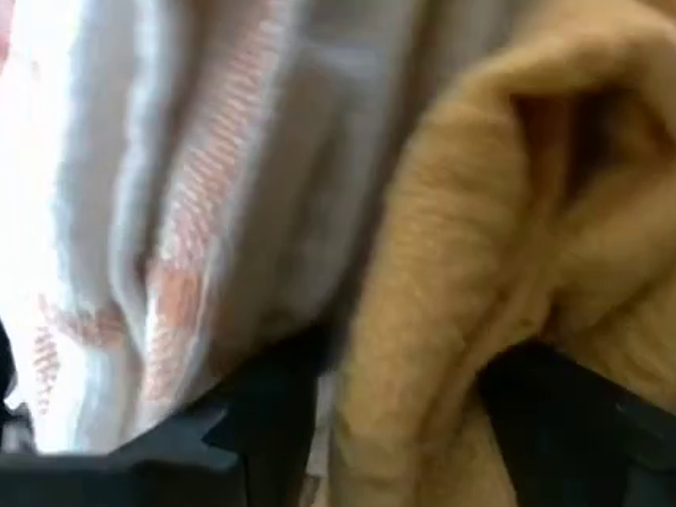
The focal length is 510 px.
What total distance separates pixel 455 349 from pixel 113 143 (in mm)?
64

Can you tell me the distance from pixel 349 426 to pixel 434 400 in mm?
14

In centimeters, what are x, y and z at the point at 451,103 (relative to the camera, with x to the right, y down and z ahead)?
(1.6, -2.1, 7.1)

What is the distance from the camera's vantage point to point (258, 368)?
7.8 cm

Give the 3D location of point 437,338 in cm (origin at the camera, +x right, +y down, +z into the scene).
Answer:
(1.5, 1.3, 7.5)

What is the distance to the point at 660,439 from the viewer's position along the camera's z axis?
0.058 m

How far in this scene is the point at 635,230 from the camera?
3.09 inches

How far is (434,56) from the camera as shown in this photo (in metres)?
0.079

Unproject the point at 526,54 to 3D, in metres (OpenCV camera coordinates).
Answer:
(0.026, -0.027, 0.070)

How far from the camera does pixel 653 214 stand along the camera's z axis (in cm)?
7.8

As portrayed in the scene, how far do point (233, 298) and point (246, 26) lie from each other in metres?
0.040

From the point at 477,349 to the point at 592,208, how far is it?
0.030 meters

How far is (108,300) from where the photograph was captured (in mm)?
92

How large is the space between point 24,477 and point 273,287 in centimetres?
5.3

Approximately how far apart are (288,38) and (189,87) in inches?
0.71

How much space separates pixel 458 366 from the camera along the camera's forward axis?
0.266ft

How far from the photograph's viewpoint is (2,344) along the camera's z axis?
0.525 m

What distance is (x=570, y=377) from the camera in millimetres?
75
